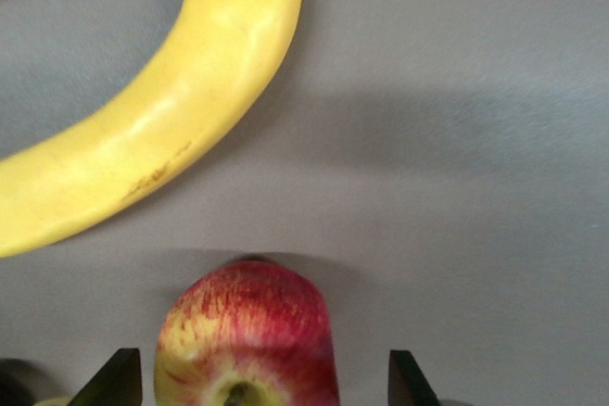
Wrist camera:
Relative to the gripper, which way, right or left in the camera view, is the banana's sideways misalignment?
=> left
If a gripper meant to grasp the rightmost of the apple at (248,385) or the banana in the image slipped onto the other one, which did it end up grasping?
=> the banana
